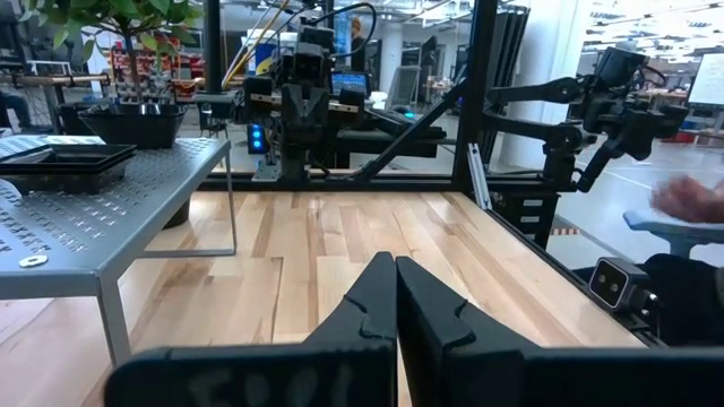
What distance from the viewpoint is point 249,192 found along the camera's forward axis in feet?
2.215

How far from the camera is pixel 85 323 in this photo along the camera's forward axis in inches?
12.85

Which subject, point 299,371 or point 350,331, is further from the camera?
point 350,331

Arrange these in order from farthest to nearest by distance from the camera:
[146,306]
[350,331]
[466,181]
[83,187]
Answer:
[466,181]
[146,306]
[83,187]
[350,331]

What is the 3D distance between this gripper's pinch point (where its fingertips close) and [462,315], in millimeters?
41

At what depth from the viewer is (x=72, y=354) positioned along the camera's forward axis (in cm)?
29.5

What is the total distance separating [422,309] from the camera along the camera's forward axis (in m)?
0.074

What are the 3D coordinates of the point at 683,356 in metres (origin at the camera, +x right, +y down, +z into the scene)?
(0.033, 0.015, 0.037)

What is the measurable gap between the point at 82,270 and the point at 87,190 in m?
0.124

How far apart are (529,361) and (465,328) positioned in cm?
2.7

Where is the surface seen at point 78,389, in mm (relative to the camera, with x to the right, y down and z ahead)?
(-211, 134, 266)

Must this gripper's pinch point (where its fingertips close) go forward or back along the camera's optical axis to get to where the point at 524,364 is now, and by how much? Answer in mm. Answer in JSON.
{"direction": "back", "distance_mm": 70}

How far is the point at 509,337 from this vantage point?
0.200 ft

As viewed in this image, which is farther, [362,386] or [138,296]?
[138,296]

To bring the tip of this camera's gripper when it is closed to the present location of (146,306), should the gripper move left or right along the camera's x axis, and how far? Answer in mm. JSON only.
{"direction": "left", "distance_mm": 235}

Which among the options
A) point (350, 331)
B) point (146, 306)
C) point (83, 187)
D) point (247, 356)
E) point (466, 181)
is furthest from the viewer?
point (466, 181)

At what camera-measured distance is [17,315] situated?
334mm

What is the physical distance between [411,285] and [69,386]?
1.037 feet

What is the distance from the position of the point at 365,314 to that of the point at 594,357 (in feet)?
0.131

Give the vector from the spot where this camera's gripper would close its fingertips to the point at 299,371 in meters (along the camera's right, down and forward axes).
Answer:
(-0.017, -0.003, -0.073)

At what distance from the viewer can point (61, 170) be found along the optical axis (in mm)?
251

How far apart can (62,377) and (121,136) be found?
22.5cm

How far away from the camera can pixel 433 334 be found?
6.7 cm

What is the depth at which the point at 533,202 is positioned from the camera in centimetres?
84.9

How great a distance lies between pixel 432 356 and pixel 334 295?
1.154 feet

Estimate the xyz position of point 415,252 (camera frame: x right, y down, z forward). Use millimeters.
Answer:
(70, 63, 506)
